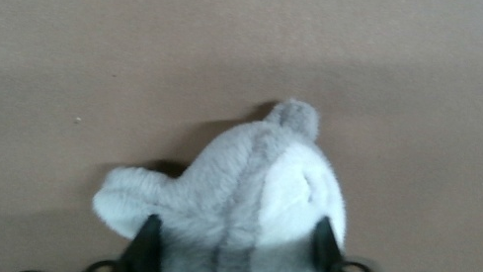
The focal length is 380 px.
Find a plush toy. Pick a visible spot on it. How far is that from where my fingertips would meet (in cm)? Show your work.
Where the fingertips would meet: pixel (237, 248), depth ≈ 16.4 cm
Plush toy: pixel (240, 215), depth ≈ 14.1 cm
Ahead = object depth - fingertip depth = 14.1 - 16.4 = -2.3 cm
Right of the fingertips ≈ 0.2 cm
Down from the fingertips ≈ -2.1 cm
Distance = √(ahead² + right² + down²) = √((-2.3)² + 0.2² + (-2.1)²) = 3.1 cm
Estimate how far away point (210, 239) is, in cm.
14.1
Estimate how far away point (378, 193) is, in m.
0.221
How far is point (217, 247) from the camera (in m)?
0.139
